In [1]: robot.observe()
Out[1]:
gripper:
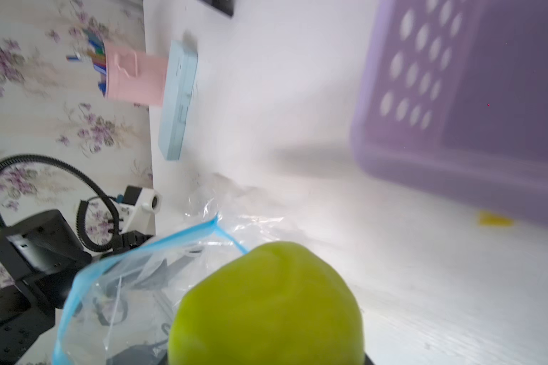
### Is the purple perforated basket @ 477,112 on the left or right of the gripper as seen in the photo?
right

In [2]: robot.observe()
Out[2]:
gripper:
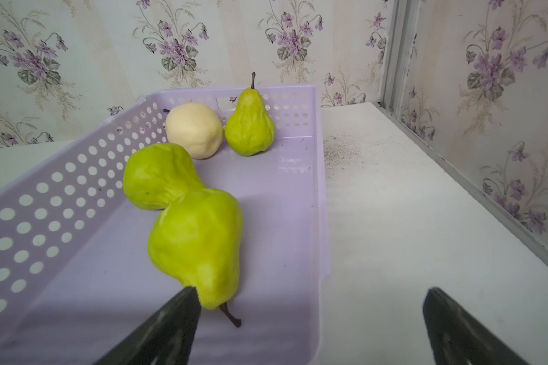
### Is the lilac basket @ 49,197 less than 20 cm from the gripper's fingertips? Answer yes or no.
no

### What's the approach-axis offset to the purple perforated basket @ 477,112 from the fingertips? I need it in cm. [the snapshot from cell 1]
8.1

